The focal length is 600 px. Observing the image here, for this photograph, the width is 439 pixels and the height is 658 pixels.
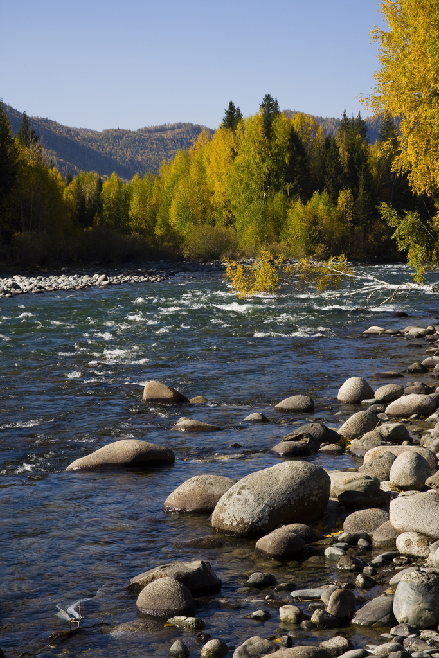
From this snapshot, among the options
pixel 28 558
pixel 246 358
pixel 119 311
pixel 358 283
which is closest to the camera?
pixel 28 558

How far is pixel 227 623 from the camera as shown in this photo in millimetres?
4094

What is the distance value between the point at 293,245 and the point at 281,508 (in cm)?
4446

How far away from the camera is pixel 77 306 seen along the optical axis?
83.8 ft

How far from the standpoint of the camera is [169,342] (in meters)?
17.0

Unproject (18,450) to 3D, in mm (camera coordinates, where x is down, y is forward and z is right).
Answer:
(1665, 8180, -2750)

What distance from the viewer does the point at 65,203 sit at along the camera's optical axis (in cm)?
6366

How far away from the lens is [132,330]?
1911 cm

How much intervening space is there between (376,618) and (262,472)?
2.06 meters

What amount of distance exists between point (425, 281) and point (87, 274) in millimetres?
22796

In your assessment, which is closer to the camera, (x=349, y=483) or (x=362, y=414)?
(x=349, y=483)

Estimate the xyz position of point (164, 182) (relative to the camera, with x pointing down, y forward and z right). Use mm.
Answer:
(-19031, 77875, -7194)

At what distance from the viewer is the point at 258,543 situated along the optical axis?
17.2 feet

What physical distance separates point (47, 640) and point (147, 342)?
43.7ft

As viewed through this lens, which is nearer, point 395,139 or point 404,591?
point 404,591

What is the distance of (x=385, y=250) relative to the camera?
5844cm

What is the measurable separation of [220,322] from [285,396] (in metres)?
9.82

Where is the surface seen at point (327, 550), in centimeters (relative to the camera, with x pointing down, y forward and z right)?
(187, 507, 91)

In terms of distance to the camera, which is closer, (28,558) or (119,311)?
(28,558)

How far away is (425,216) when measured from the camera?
62125mm

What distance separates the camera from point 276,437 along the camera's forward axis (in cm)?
854

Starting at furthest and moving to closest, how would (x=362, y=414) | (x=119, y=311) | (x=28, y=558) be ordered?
1. (x=119, y=311)
2. (x=362, y=414)
3. (x=28, y=558)

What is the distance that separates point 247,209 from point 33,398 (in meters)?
44.2
